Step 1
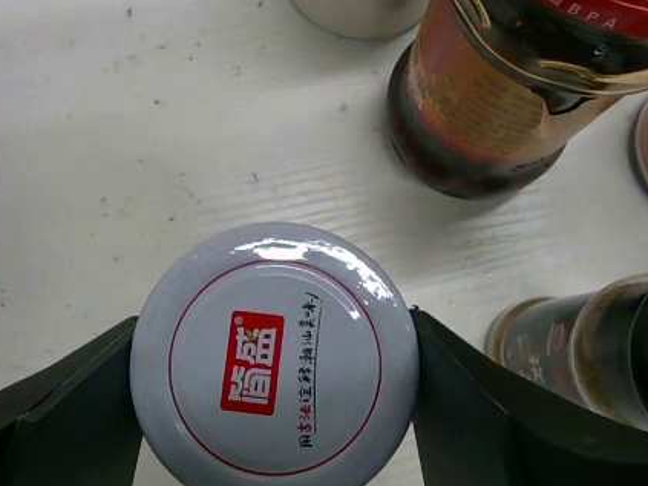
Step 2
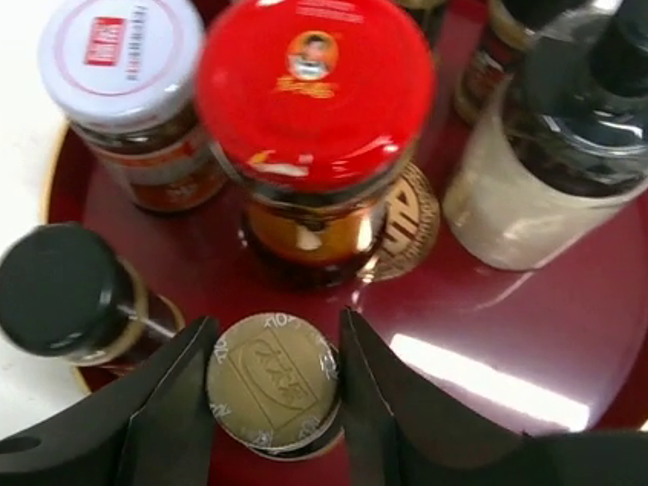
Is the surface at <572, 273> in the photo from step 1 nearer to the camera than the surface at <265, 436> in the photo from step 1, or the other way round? the surface at <265, 436> in the photo from step 1
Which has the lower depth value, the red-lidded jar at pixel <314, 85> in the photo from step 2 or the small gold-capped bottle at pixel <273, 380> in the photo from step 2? the small gold-capped bottle
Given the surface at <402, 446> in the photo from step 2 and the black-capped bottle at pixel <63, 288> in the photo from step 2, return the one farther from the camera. the black-capped bottle at pixel <63, 288> in the photo from step 2
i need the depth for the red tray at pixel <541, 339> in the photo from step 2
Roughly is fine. 279 mm
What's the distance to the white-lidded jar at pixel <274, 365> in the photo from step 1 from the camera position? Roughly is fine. 118 mm
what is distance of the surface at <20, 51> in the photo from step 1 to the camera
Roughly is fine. 235 mm
